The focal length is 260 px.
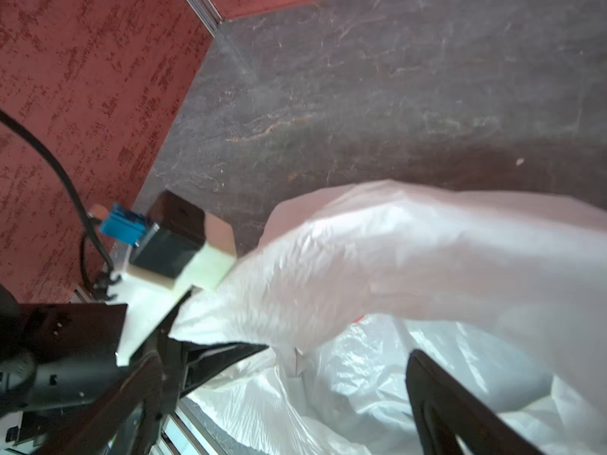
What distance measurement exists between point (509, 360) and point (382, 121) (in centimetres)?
29.2

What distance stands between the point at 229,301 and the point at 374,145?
1.000 ft

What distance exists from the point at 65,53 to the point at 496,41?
716 mm

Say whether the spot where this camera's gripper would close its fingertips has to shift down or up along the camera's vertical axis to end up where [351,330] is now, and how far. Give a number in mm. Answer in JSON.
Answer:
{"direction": "down", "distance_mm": 63}

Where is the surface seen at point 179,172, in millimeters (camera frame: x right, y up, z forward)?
(-274, 113, 537)

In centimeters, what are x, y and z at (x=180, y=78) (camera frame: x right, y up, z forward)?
(-33.3, 37.2, 65.1)

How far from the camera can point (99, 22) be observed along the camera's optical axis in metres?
0.477

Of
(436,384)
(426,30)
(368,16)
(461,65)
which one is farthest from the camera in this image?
(368,16)

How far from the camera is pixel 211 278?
0.141 metres

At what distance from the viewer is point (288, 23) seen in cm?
53.1

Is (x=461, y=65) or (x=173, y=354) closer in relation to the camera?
(x=173, y=354)

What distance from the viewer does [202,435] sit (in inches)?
13.15

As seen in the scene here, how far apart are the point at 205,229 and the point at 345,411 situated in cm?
25.7

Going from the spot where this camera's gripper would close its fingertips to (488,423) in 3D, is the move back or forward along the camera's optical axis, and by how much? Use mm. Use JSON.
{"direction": "back", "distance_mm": 28}

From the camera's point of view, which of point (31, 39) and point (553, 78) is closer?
point (553, 78)

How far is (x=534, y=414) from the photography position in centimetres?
21.9

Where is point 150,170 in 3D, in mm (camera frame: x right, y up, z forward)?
(-372, 130, 585)

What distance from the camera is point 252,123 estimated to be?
1.600ft

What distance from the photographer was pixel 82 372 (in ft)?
0.447

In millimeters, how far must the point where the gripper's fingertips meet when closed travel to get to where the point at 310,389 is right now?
241

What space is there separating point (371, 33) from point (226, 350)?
0.485 meters

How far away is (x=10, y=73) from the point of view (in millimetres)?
392

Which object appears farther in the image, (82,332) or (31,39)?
(31,39)

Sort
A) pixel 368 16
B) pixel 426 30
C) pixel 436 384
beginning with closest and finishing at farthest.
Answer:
1. pixel 436 384
2. pixel 426 30
3. pixel 368 16

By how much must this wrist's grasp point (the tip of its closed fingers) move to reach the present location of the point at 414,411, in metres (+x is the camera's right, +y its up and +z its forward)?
(0.048, -0.012, 0.001)

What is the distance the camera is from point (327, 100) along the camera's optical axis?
1.400ft
